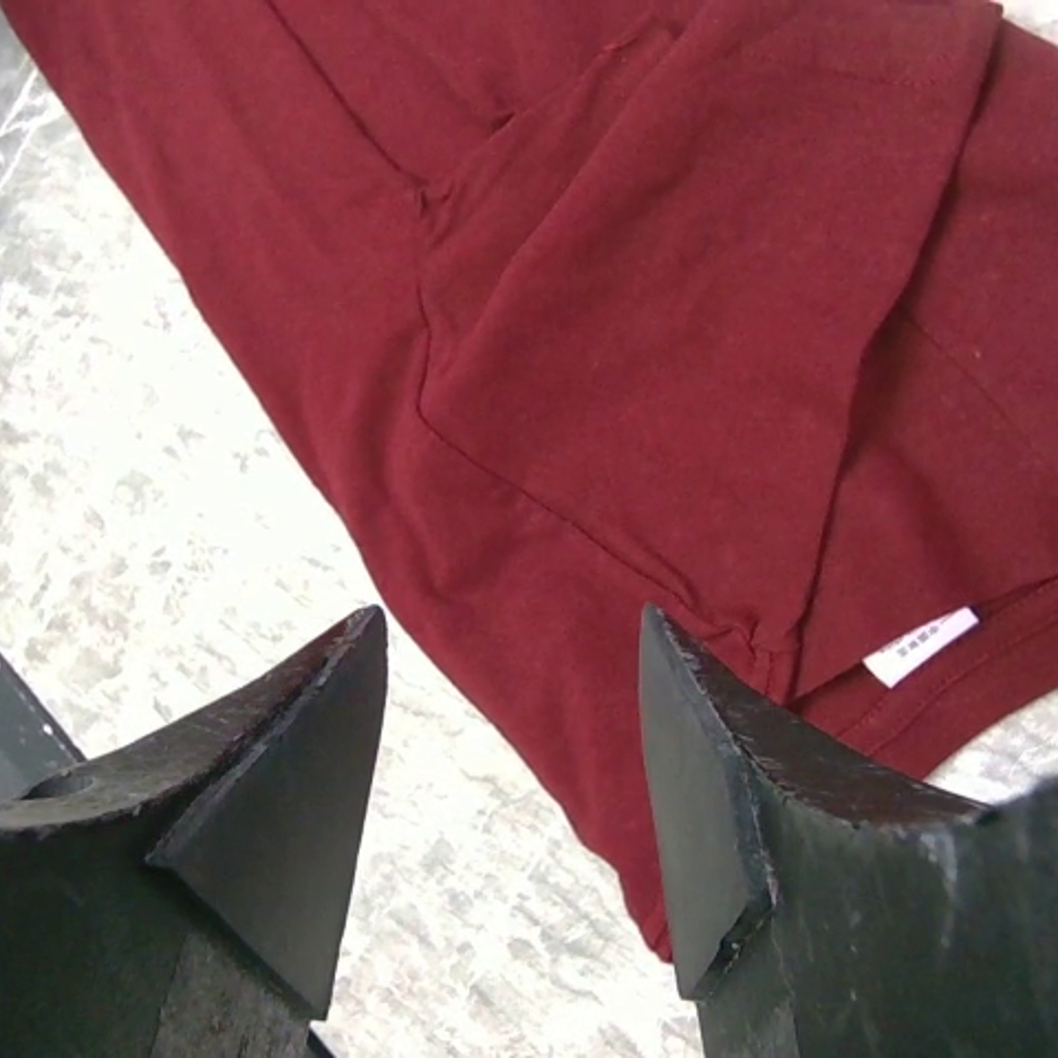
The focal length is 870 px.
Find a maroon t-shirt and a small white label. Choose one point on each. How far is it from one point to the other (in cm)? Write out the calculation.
Maroon t-shirt: pixel (794, 325), depth ≈ 25.4 cm
Small white label: pixel (891, 662), depth ≈ 24.2 cm
Gap across the image ≈ 10.0 cm
Depth gap = 25.4 - 24.2 = 1.2 cm
Distance = √(gap across the image² + depth gap²) = √(10.0² + 1.2²) = 10.1 cm
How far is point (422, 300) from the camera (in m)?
0.316
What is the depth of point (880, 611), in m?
0.242
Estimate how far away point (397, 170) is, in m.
0.321
